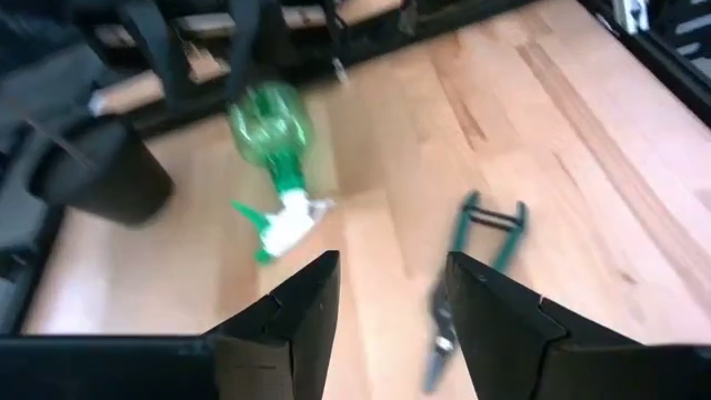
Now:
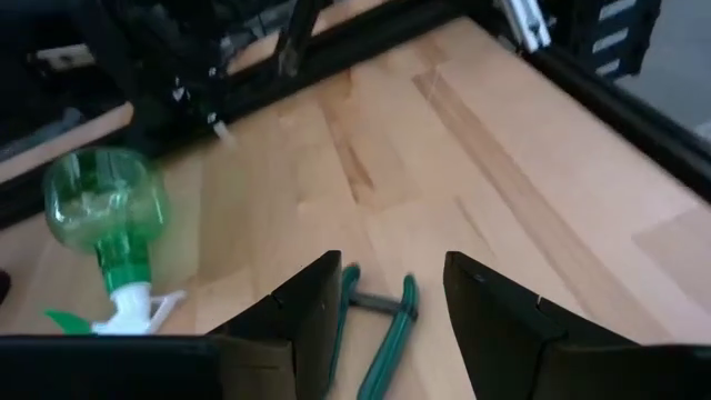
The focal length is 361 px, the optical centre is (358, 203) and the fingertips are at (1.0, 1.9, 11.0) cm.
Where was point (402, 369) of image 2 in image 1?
[513, 272]
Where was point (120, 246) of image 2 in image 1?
[286, 160]
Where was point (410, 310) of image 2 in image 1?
[524, 227]
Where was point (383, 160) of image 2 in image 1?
[492, 117]
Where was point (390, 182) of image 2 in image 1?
[499, 135]
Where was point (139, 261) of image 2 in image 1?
[299, 174]
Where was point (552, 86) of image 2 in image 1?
[643, 67]
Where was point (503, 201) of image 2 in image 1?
[595, 161]
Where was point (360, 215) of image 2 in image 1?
[474, 158]
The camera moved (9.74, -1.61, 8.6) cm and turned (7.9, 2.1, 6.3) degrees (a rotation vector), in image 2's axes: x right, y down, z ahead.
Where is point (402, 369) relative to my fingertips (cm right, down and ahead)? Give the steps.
In image 1: (513, 272)
Lens distortion: small
With the camera's turn undone = (513, 272) rotated by (-7.9, -2.1, -6.3) degrees = (512, 306)
Disparity in x = 512 − 402 = 110 px
Pixels from centre = 512 − 358 = 154 px
Depth = (focal length × move right − pixels from centre × move ahead) ÷ disparity = (361 × 9.74 − 154 × 8.6) ÷ 110 = (3516.14 − 1324.4) ÷ 110 = 2191.74 ÷ 110 = 19.9 cm
Right of the camera = (x − centre x) × depth ÷ focal length = (402 − 358) × 19.9 ÷ 361 = 2.4 cm
Down from the camera = (y − centre y) × depth ÷ focal length = (369 − 203) × 19.9 ÷ 361 = 9.2 cm
Offset = (right, down, depth) − fingertips = (2.4, 9.2, 19.9) − (1.0, 1.9, 11.0) = (1.4, 7.3, 8.9) cm
Between the fingers? no
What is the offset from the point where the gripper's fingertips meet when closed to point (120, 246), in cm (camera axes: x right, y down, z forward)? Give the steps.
In image 1: (286, 160)
Lens distortion: small
With the camera's turn undone = (286, 160) rotated by (-7.9, -2.1, -6.3) degrees = (271, 219)
Disparity in x = 271 − 120 = 151 px
Pixels from centre = 271 − 358 = -87 px
Depth = (focal length × move right − pixels from centre × move ahead) ÷ disparity = (361 × 9.74 − (-87) × 8.6) ÷ 151 = (3516.14 − (-748.2)) ÷ 151 = 4264.34 ÷ 151 = 28.2 cm
Right of the camera ≈ -18.8 cm
Down from the camera ≈ 3.4 cm
Offset = (right, down, depth) − fingertips = (-18.8, 3.4, 28.2) − (1.0, 1.9, 11.0) = (-19.8, 1.5, 17.2) cm
Between the fingers? no
